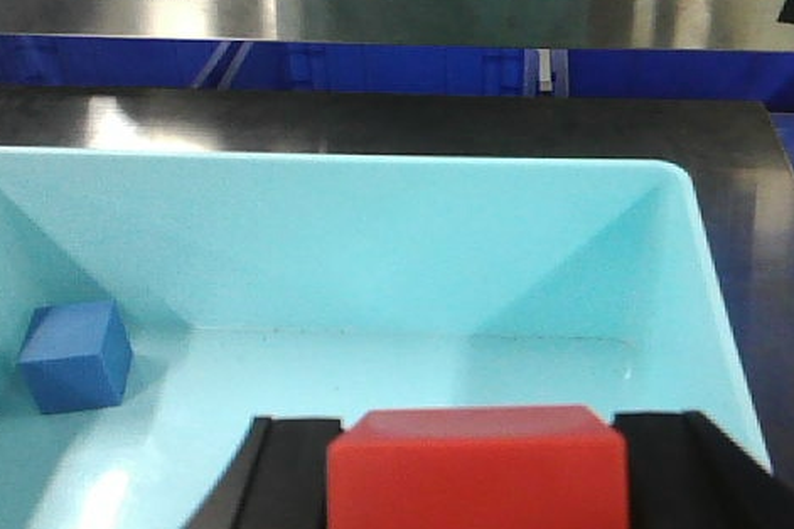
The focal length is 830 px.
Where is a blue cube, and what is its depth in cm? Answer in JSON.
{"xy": [75, 359], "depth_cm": 35.2}
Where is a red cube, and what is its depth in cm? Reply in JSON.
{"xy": [479, 519], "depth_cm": 8.9}
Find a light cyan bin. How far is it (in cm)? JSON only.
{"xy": [341, 287], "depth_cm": 39.5}
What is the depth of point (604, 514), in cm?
8.9
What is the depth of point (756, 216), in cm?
50.2
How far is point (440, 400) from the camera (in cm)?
38.0
